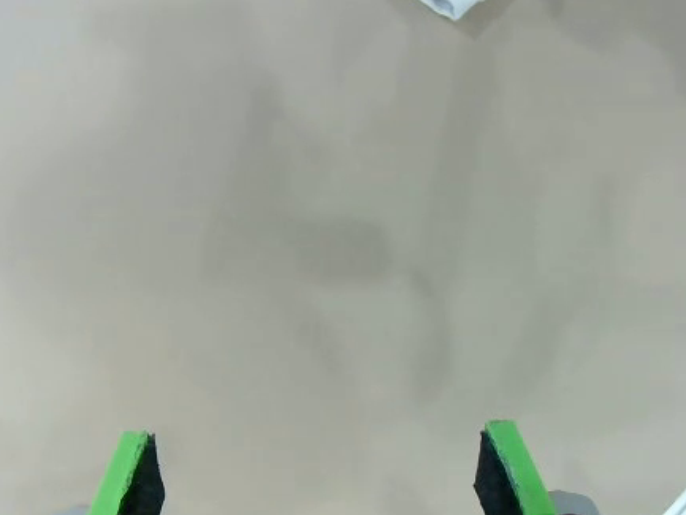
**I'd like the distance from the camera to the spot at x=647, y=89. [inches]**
It's roughly 11 inches from the lens.

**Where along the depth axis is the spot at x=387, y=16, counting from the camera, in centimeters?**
I'd say 27 centimeters.

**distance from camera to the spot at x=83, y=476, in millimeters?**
Estimated at 277 millimeters.

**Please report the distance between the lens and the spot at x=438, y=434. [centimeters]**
The spot at x=438, y=434 sits about 28 centimeters away.

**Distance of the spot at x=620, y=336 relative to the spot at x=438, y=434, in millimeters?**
Best guess: 111 millimeters.

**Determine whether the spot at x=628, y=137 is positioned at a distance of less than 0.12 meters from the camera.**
No

